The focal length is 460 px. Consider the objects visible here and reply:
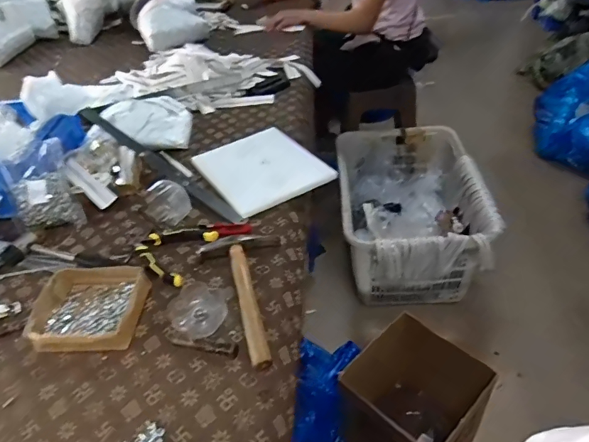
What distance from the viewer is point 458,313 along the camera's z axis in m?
1.472

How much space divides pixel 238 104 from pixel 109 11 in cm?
90.4

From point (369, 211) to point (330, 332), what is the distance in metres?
0.453

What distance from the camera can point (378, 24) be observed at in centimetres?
152.3

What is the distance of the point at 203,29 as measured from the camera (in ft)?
4.654

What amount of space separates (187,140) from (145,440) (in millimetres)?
665

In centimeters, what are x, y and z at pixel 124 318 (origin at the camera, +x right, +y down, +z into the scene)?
(-23.0, 13.2, 62.0)

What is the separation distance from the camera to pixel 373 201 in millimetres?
1728

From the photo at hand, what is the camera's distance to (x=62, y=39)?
1.579 m

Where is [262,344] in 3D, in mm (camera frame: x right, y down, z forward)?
(-41, 157, 582)

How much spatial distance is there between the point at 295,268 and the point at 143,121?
52.2cm

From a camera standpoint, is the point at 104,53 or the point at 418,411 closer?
the point at 418,411

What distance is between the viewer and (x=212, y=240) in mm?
760

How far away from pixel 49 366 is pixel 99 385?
8.9cm

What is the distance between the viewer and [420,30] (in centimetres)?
170.0

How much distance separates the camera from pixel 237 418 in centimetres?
53.0

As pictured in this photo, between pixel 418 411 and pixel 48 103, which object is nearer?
pixel 48 103

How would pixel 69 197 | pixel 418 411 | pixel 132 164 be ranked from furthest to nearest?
pixel 418 411, pixel 132 164, pixel 69 197

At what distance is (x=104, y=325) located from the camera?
63.5 cm

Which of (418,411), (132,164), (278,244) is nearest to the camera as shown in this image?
(278,244)

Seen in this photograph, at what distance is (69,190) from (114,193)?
0.269 feet

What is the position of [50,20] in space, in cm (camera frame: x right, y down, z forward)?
(-84.1, -68.8, 157.4)

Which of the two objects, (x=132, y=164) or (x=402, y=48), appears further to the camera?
(x=402, y=48)
